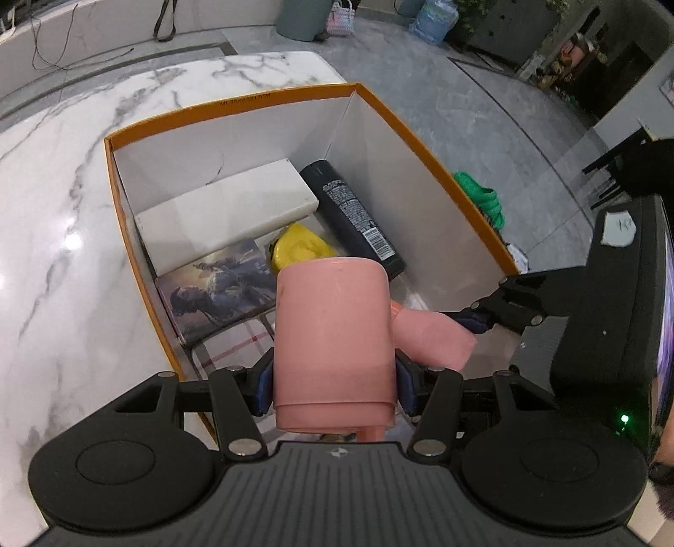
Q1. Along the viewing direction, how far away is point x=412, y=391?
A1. 0.104 m

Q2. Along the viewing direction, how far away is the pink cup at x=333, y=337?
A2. 0.114 m

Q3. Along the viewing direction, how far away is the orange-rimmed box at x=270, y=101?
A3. 0.210 m

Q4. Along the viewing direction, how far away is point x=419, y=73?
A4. 1.466 m

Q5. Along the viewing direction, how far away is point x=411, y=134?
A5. 0.228 m

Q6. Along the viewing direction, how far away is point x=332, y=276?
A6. 0.125 m

